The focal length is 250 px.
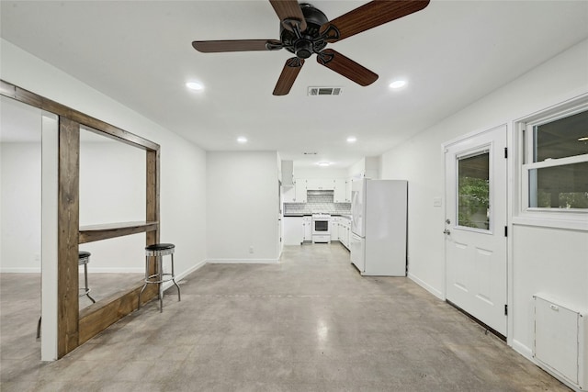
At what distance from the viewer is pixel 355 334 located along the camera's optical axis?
249 centimetres

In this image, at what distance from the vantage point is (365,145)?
4.93m

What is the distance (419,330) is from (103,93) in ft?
13.1

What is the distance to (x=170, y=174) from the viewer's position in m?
3.94

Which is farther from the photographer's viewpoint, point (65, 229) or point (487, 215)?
point (487, 215)

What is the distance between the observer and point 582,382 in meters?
1.66

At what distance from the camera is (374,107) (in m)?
2.94

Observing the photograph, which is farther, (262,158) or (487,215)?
(262,158)

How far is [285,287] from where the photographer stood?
3852mm

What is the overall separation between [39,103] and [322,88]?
2.28 meters

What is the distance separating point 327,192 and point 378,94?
6200mm

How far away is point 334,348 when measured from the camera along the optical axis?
2.25 meters

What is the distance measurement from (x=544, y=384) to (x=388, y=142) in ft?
12.1

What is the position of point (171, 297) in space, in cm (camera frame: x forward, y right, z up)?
(345, -166, -138)

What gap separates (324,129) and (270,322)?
2712 mm

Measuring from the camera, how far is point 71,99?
2.22 meters

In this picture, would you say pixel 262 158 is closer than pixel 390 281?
No

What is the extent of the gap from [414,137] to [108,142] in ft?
17.3

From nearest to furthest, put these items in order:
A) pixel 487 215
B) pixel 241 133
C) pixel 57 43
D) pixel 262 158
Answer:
pixel 57 43 → pixel 487 215 → pixel 241 133 → pixel 262 158

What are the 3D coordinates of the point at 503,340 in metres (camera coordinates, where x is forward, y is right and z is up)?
(2.36, 1.94, -1.34)

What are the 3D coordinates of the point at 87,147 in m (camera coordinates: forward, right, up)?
(4.52, -3.66, 0.86)

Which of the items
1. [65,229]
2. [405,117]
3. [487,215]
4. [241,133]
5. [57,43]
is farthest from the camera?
[241,133]

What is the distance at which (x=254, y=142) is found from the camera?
4.69 meters
